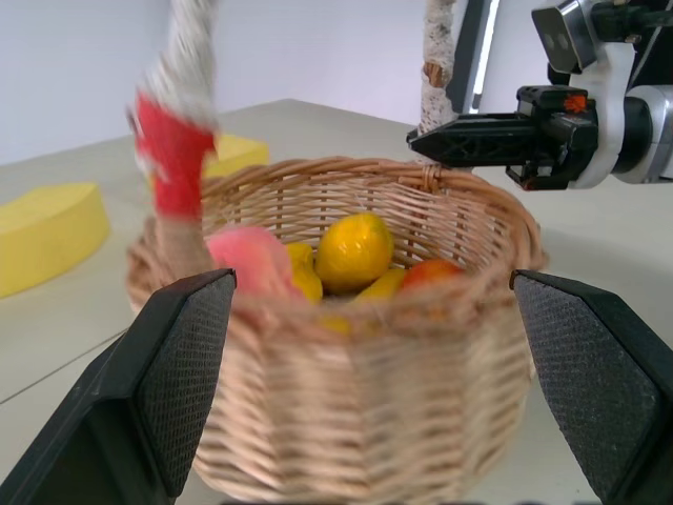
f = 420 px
The depth of pixel [431, 349] exceeds that of pixel [130, 344] by 0.069 m.
From the lens, the basket @ [347, 411] is about 0.146 m away.
The z-distance from the camera to pixel [183, 264] is 0.134 m.
